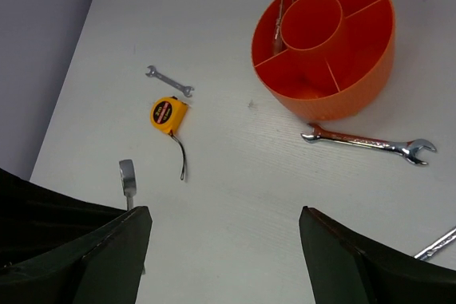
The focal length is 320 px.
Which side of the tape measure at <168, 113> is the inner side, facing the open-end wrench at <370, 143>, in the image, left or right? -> right
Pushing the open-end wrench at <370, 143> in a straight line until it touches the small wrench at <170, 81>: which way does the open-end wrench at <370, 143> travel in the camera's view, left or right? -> left
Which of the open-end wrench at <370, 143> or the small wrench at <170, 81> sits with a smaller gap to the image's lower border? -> the open-end wrench
